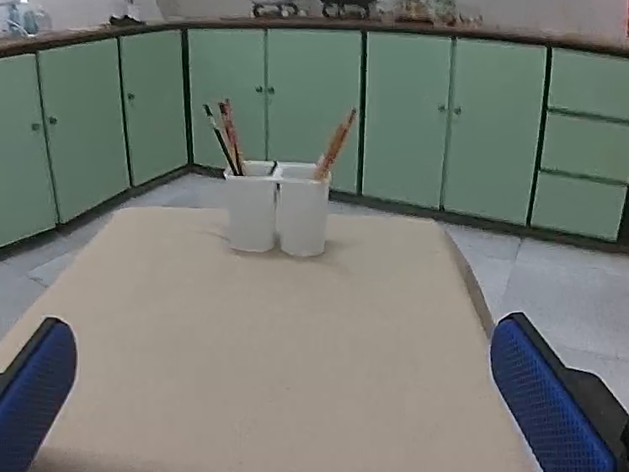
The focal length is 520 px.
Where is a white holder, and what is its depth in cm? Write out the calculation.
Location: (252, 192)
Edges: (250, 161), (250, 251)
Size in the image = 251 − 161 = 90 px
Physical size ≈ 13.9 cm
Depth = focal length × physical size ÷ size in the image = 520 × 13.9 ÷ 90 = 80.3 cm
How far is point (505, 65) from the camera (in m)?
1.759
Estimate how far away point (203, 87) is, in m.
2.520
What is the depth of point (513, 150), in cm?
183.6
